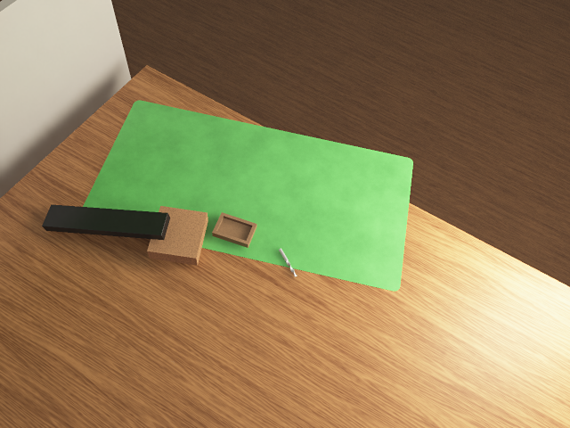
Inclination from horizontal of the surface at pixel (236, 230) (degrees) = 1
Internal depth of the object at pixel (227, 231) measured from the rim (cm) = 0.8
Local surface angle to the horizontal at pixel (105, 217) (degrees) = 9
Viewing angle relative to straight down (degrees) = 31
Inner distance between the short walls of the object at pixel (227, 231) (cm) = 6.2
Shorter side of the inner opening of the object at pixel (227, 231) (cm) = 3.6
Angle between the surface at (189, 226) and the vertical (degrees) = 90
